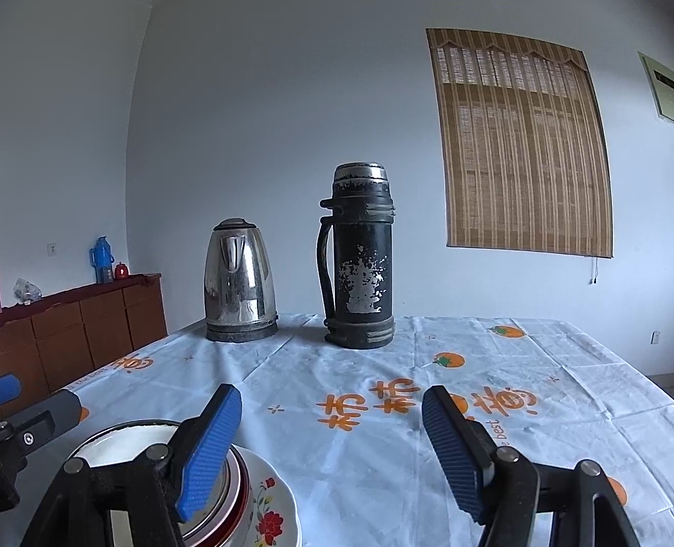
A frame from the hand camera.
i need the depth for the spot at [364, 88]
Give it in m. Round it. Format: JSON
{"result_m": 1.7}
The spot at [411, 455]: more than 0.61 metres from the lens or not? Format: JSON
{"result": false}
Say how far the spot at [364, 88] is from the spot at [350, 510]. Give it in m. Round it. Format: JSON
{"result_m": 2.0}
In this picture, how far from the camera is the spot at [230, 381] (m)? Round it. Format: JSON
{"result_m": 0.4}
distance camera the spot at [451, 290]
Give it in m. Round it. Format: JSON
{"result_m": 1.8}
